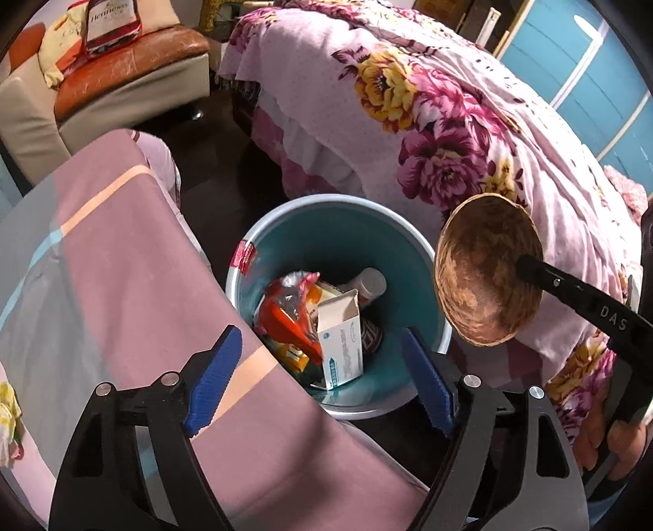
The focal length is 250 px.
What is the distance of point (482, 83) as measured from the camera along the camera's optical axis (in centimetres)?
26.5

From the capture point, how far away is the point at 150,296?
145 millimetres

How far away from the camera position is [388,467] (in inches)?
5.18

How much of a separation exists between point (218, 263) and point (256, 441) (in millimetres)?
657

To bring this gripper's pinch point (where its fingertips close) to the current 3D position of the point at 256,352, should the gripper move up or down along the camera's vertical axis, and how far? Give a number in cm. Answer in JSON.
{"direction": "down", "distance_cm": 2.0}

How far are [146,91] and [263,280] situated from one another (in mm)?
901

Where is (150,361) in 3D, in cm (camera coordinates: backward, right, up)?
(-12.8, -11.0, -6.2)

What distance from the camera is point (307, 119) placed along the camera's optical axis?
382 millimetres

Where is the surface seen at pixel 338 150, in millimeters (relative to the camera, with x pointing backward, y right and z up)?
(-381, 31, 189)

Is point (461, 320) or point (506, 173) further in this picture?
point (506, 173)

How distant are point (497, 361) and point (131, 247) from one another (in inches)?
18.64

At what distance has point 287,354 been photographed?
30.6 cm

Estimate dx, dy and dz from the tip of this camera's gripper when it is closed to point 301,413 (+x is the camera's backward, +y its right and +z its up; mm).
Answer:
(-7, -11, -57)

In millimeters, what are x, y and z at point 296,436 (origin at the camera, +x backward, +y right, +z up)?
(-130, -14, -106)

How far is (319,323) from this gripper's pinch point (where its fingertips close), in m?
0.167

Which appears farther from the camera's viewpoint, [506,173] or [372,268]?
[372,268]

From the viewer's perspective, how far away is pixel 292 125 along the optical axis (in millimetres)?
427

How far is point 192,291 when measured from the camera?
154 mm

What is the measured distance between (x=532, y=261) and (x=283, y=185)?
53.4cm

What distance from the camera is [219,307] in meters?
0.154

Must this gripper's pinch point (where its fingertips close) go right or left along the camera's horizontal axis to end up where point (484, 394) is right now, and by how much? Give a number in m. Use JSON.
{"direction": "right", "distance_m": 0.054}

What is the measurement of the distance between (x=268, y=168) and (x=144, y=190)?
30.64 inches

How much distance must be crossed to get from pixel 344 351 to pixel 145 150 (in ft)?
1.334

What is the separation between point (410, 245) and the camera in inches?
11.37

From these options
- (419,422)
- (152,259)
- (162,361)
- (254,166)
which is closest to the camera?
(162,361)

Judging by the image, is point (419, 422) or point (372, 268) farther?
point (419, 422)

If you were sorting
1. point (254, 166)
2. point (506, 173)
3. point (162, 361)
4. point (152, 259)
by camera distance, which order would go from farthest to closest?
1. point (254, 166)
2. point (506, 173)
3. point (152, 259)
4. point (162, 361)
